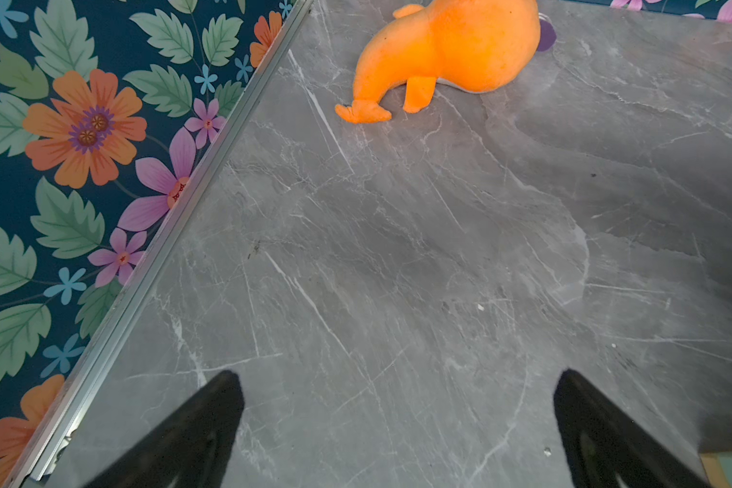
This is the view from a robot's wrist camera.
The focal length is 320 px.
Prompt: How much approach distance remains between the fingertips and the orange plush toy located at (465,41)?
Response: roughly 282 mm

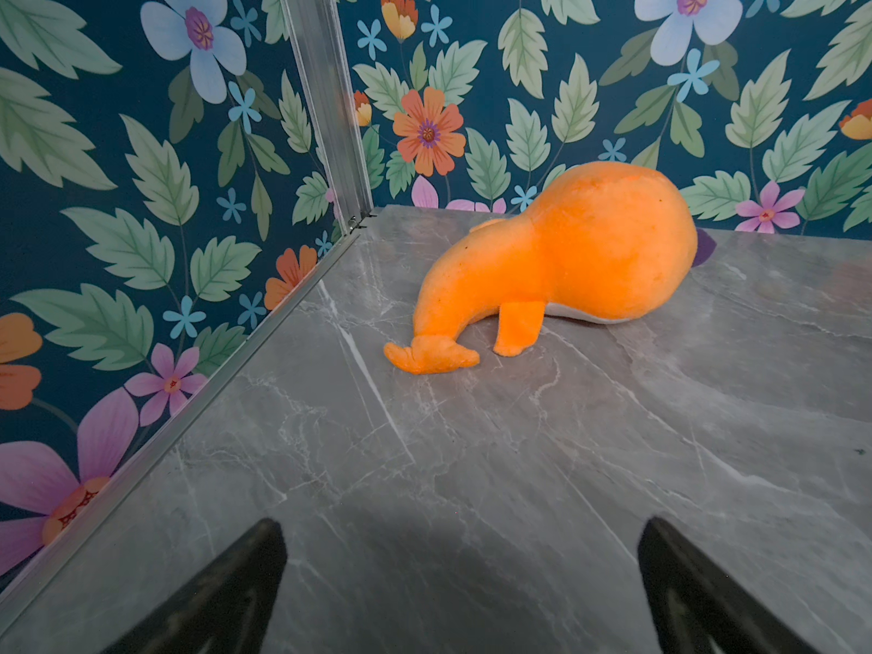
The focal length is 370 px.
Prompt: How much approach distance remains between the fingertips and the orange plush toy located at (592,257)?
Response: roughly 160 mm

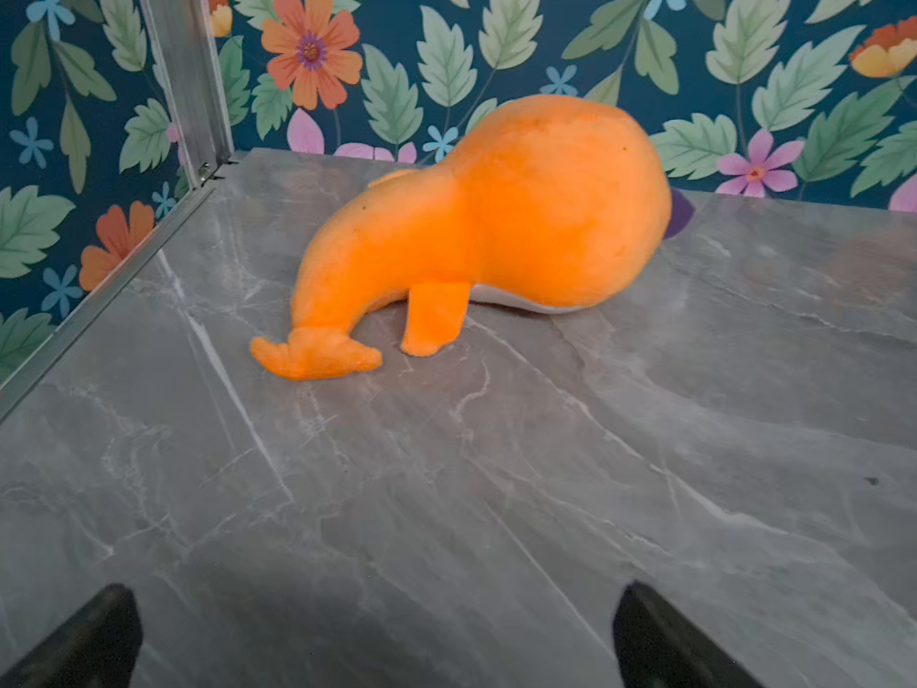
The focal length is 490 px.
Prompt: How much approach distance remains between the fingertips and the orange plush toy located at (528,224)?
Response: roughly 165 mm

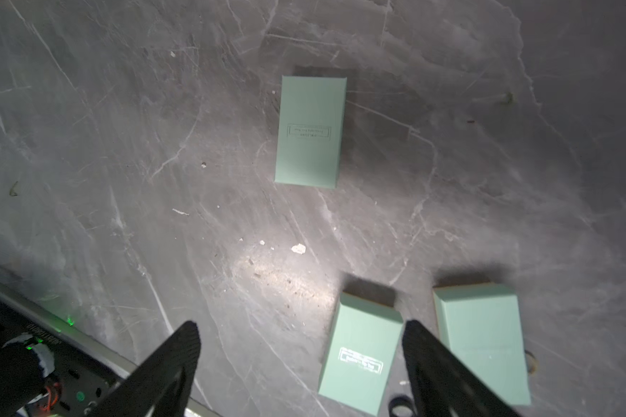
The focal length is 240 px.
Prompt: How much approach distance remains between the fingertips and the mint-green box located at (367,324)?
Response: roughly 68 mm

